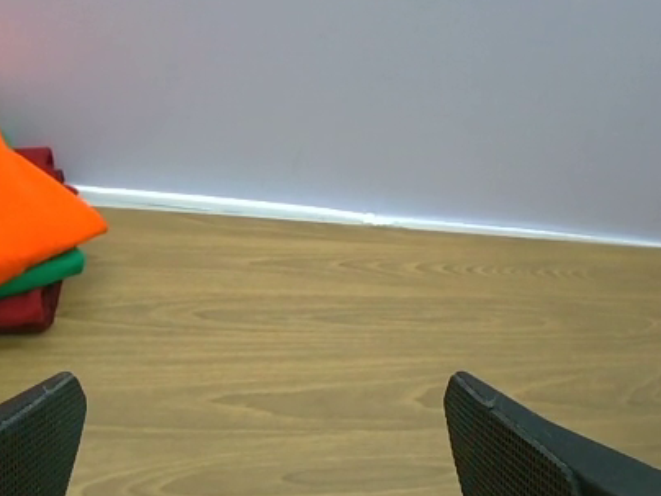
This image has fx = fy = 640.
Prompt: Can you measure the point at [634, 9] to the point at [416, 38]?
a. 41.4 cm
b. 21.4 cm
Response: b. 21.4 cm

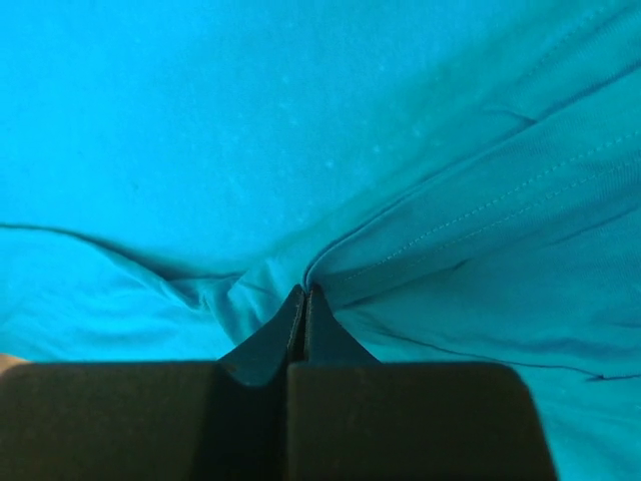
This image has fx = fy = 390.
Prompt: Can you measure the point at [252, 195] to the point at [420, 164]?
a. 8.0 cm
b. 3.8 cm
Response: a. 8.0 cm

